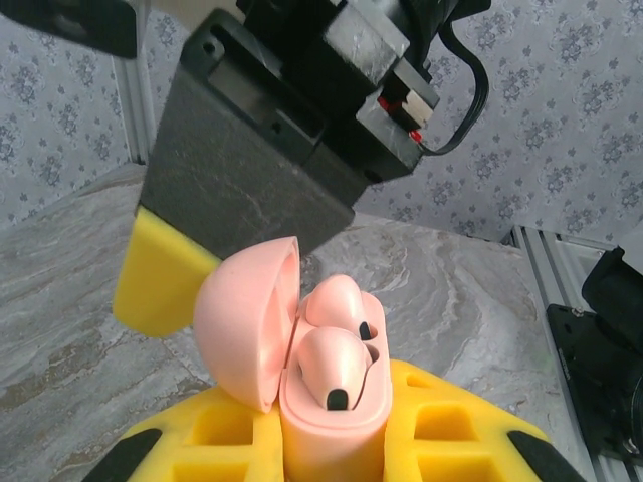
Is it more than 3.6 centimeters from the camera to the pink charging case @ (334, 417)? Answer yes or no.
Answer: Yes.
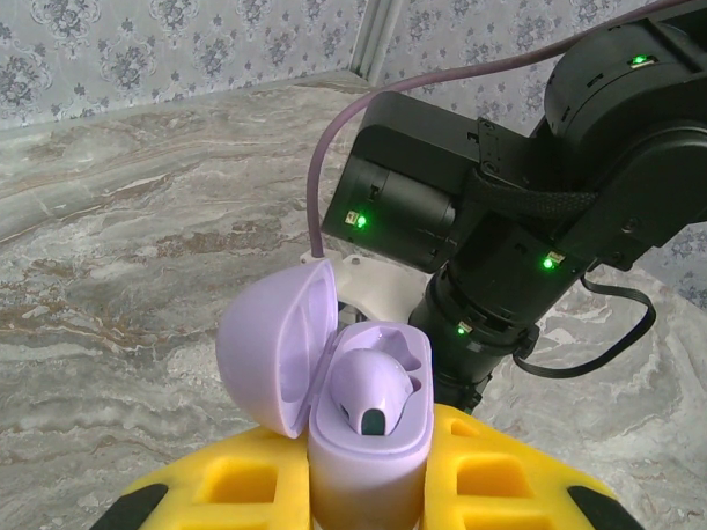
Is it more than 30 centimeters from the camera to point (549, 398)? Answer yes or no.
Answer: Yes.
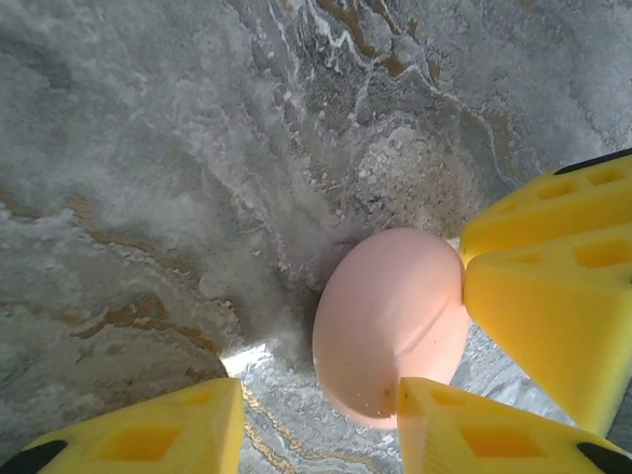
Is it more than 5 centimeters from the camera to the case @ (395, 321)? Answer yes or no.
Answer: Yes.
